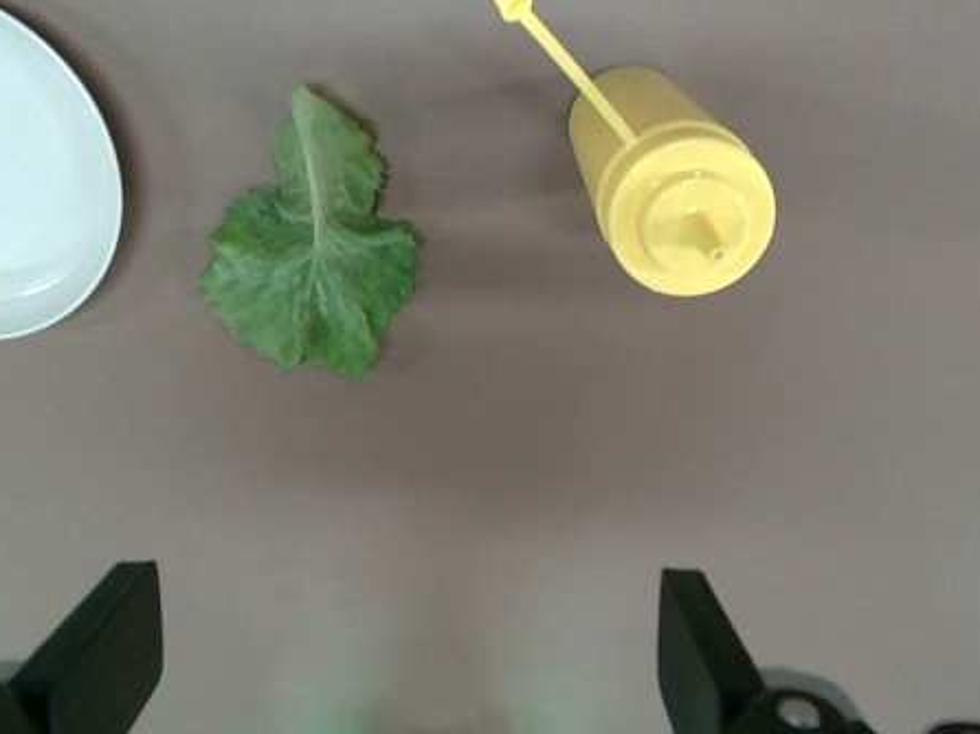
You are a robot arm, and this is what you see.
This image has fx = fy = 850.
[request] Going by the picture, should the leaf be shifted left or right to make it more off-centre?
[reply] left
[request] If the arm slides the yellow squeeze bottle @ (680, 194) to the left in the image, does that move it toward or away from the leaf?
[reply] toward
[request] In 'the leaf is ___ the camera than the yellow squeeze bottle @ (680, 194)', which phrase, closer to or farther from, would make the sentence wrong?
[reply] closer to
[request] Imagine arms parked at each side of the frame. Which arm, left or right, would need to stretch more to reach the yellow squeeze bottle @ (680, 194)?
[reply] left
